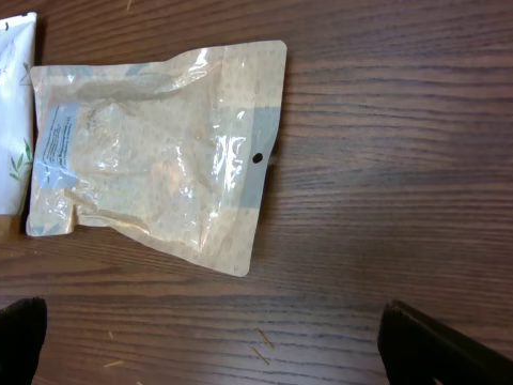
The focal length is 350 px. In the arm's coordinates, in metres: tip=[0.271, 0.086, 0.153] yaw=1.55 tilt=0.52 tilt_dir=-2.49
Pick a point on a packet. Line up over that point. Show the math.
Packet: pixel (156, 138)
Spot straight below the gripper: (288, 233)
Offset right in the image ≈ -0.100 m
Offset up in the image ≈ 0.071 m
Image right, in the arm's axes = (cos(yaw), sin(yaw)) = (cos(1.55), sin(1.55)) = (0.021, 1.000)
Image up, in the arm's axes = (-sin(yaw), cos(yaw)) = (-1.000, 0.021)
Move = offset right × image right + offset up × image up = -0.100 × (0.021, 1.000) + 0.071 × (-1.000, 0.021) = (-0.073, -0.099) m
New position = tip + move = (0.271, 0.086) + (-0.073, -0.099) = (0.198, -0.013) m
Length of the move = √((-0.073)² + (-0.099)²) = 0.123 m
Lined up before moving (within 0.02 m)? 0.123 ≥ 0.02, so no
